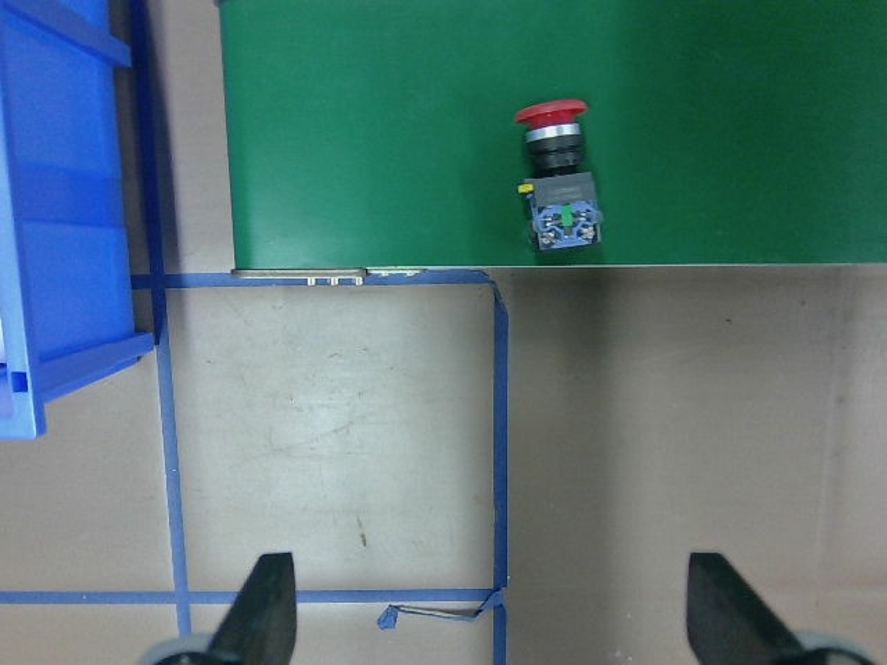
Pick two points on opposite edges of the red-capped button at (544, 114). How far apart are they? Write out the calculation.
Physical size ≈ 3.9 cm
Endpoints: (516, 120), (587, 107)
Size in pixels = √((587 - 516)² + (120 - 107)²) = 72 px
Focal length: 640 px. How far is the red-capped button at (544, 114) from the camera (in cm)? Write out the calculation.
Depth = focal length · physical size / size in pixels = 640 · 3.9 / 72 = 34.7 cm
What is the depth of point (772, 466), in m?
0.471
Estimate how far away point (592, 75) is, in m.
0.366
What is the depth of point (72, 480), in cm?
47.2
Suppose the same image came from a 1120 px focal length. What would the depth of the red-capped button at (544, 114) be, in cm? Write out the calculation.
Depth = focal length · physical size / size in pixels = 1120 · 3.9 / 72 = 60.7 cm
